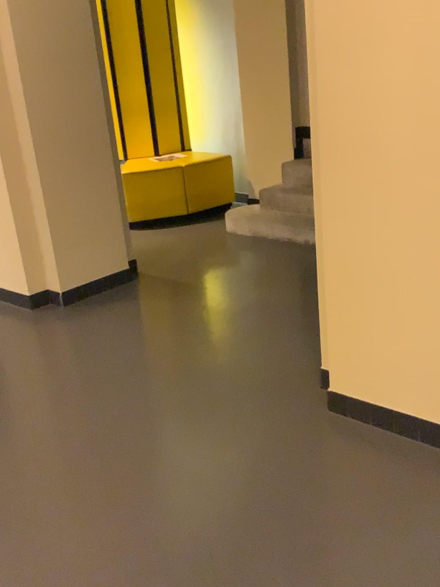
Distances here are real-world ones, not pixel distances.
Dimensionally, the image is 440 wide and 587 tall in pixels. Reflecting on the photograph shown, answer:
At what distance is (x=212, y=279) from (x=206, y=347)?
105 cm

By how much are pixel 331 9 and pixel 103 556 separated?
1822mm

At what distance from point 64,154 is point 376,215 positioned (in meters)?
2.31

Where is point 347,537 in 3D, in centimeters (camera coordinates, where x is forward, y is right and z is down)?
(202, 38, 72)

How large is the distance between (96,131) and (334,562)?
297 cm

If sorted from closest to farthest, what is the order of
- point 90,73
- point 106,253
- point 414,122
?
point 414,122, point 90,73, point 106,253

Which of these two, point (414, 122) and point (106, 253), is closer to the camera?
point (414, 122)

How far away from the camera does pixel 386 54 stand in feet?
6.84

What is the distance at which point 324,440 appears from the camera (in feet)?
8.28

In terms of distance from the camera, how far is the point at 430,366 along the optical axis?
2319 mm

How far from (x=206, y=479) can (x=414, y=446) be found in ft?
2.46

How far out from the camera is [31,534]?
2194mm

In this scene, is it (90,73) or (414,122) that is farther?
(90,73)

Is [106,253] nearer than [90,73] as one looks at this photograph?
No

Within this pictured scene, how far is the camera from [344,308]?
2484mm

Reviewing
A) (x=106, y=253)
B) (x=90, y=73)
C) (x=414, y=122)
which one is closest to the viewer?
(x=414, y=122)

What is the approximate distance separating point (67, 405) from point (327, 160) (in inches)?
60.1

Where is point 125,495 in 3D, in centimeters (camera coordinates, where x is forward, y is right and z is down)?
(233, -32, 68)

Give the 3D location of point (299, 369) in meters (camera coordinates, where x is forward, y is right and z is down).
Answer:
(3.07, 0.36, 0.34)

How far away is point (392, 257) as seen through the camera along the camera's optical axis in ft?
7.55

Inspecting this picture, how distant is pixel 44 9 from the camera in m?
3.75

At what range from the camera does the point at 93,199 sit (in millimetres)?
4200

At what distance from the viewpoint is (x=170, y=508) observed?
7.35 feet
